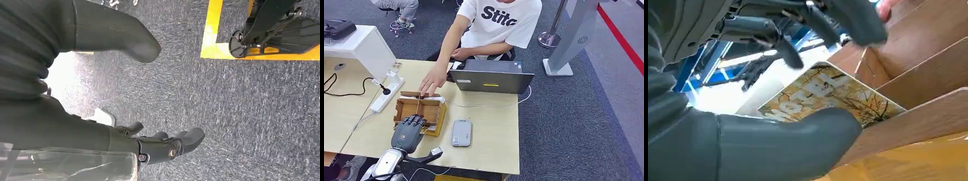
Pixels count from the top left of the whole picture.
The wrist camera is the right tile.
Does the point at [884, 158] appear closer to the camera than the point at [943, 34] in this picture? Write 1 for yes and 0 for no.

1

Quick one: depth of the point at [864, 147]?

Its depth is about 13.0 centimeters.

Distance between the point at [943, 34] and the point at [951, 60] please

I get 8.5 centimeters.

